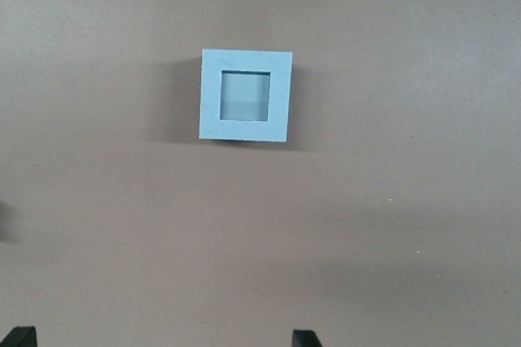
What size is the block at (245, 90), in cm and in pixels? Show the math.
Actual span ≈ 8.9 cm
Opposite edges: (243, 140), (247, 51)
Span in the image = sqrt((247 - 243)^2 + (140 - 51)^2) = 89 px
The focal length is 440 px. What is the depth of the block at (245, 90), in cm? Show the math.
Distance from the camera = focal length * actual span / span in the image = 440 * 8.9 / 89 = 44.0 cm
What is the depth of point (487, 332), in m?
0.567
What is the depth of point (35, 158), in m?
0.543
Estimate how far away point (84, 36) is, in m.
0.512
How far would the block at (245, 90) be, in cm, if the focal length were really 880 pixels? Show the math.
Distance from the camera = focal length * actual span / span in the image = 880 * 8.9 / 89 = 88.0 cm
